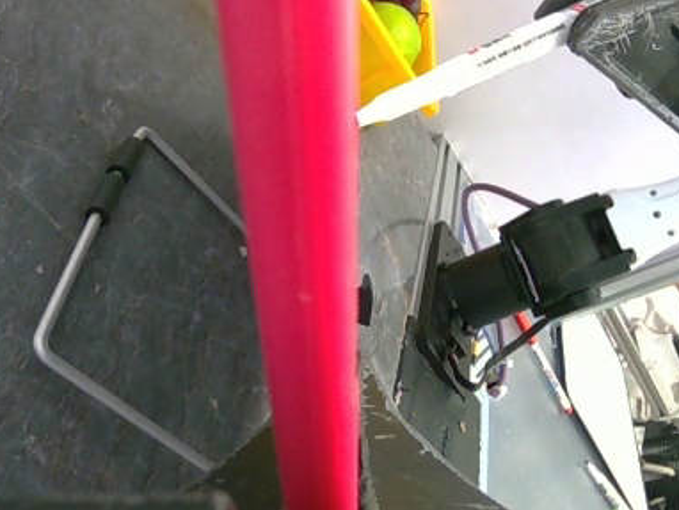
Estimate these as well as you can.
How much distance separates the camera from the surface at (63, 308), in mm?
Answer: 260 mm.
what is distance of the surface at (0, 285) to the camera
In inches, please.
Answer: 9.5 in.
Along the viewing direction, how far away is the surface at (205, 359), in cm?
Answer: 31.6 cm.
